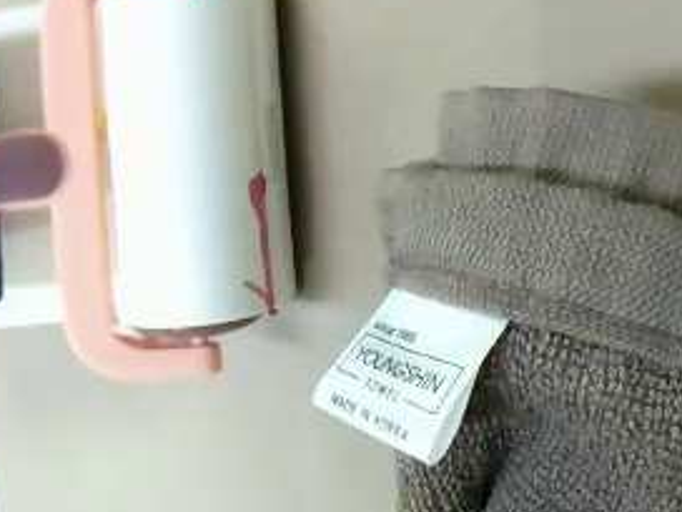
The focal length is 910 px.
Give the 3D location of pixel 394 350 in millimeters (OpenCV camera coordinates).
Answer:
(8, 14, 133)

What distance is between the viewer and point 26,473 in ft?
1.95

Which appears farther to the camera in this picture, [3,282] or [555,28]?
[3,282]

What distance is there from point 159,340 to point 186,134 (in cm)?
6.5

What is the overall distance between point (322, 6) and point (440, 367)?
17.6cm

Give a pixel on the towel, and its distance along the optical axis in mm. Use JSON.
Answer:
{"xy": [623, 330], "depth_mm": 116}

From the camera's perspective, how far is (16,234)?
291 mm

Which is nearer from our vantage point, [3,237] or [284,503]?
[3,237]

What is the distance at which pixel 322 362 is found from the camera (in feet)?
0.98

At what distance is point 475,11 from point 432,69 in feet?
0.07

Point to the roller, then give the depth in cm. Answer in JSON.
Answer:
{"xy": [186, 156], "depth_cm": 26.6}

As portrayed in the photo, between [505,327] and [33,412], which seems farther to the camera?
[33,412]

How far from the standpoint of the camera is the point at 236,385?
1.132 ft

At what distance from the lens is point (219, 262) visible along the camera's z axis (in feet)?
0.89

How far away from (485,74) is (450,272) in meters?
0.11

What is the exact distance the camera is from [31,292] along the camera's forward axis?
29.6cm

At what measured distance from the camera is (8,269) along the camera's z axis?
292 millimetres

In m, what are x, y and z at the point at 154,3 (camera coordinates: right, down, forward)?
(-0.055, -0.074, 0.259)

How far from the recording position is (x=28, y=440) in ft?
1.89
